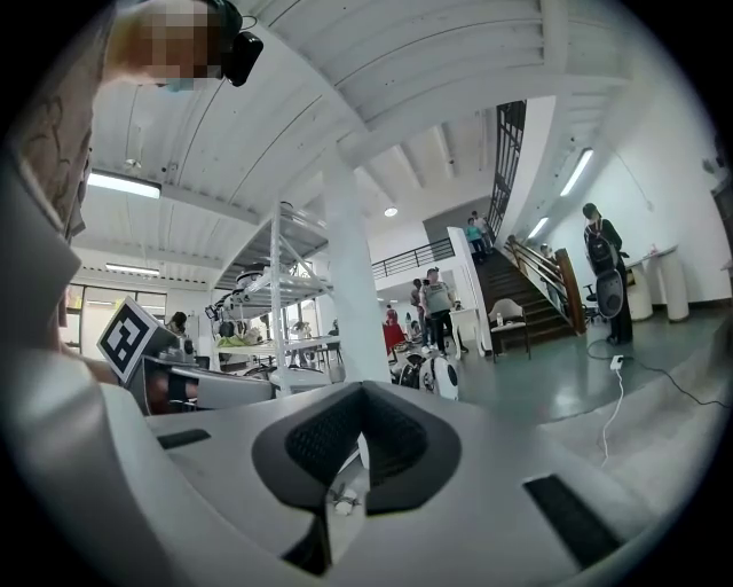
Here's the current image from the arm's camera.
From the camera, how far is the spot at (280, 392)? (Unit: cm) 86.5 centimeters
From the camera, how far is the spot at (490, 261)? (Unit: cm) 396.4 centimeters
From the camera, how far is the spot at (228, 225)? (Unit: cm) 204.6 centimeters
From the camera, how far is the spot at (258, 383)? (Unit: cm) 14.3 centimeters
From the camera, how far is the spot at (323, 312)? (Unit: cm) 713.3 centimeters
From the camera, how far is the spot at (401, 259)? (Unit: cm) 631.7 centimeters
